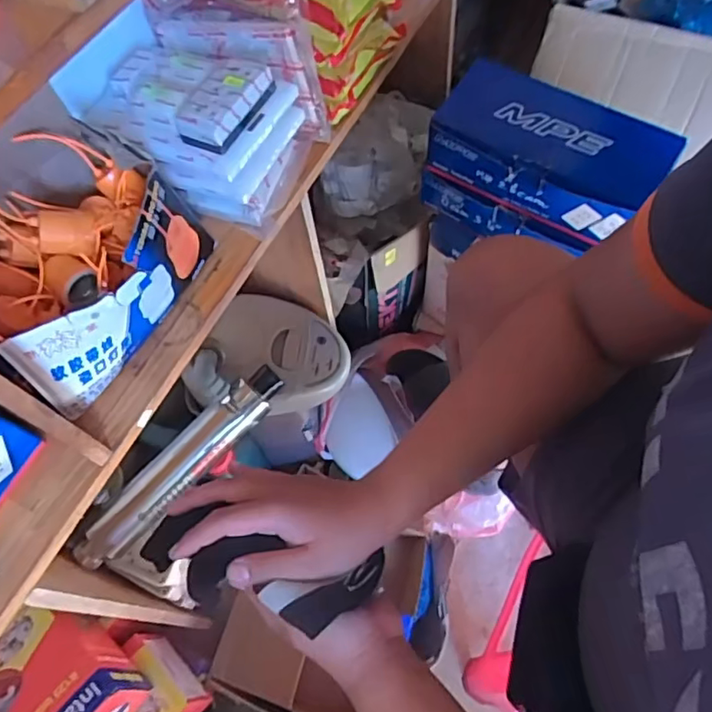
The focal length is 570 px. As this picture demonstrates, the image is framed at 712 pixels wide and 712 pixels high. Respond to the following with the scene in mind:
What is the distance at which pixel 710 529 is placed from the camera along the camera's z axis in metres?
0.261

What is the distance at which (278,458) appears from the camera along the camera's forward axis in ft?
3.375

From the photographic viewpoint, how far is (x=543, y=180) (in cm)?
68.8

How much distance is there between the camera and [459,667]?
1.019 metres

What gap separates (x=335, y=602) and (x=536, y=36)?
130.6cm

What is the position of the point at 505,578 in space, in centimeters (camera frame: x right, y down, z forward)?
(27.3, 40.5, 104.6)

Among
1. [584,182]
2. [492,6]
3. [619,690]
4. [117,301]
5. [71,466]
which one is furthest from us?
[492,6]

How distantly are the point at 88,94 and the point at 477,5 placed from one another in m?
0.928

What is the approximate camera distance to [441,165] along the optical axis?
780 mm

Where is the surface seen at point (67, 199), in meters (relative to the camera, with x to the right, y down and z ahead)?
(-0.296, -0.160, 0.591)

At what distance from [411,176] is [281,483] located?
2.286 ft

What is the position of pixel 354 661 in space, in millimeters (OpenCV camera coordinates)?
(-1, 219, 414)

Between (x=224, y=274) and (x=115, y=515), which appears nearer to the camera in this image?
(x=224, y=274)

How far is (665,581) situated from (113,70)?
65.7cm

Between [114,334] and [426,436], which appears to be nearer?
[426,436]

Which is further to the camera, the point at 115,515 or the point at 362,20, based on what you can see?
the point at 115,515

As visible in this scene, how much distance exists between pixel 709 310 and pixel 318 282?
23.36 inches

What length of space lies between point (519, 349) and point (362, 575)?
0.221 m

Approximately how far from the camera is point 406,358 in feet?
3.229

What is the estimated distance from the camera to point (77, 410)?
0.543 meters

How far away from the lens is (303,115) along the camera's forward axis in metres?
0.645

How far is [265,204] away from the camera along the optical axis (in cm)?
62.8

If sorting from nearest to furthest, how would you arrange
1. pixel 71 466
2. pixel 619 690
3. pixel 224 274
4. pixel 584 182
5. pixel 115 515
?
pixel 619 690 < pixel 71 466 < pixel 224 274 < pixel 584 182 < pixel 115 515
